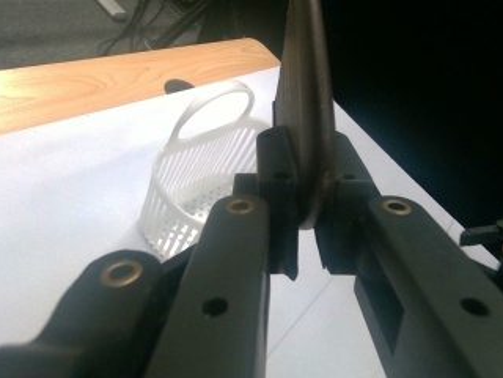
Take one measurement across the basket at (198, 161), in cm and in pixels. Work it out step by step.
Physical size ≈ 15.1 cm
Edge pixels: (143, 233), (253, 98)
Size in pixels = √((253 − 143)² + (233 − 98)²) = 174 px
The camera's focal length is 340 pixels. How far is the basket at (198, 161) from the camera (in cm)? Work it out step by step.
Depth = focal length × physical size ÷ size in pixels = 340 × 15.1 ÷ 174 = 29.5 cm
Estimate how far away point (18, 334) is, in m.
0.228
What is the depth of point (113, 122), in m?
0.367
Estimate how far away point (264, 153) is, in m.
0.101
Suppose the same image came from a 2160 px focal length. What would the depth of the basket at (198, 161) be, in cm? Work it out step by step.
Depth = focal length × physical size ÷ size in pixels = 2160 × 15.1 ÷ 174 = 187.4 cm
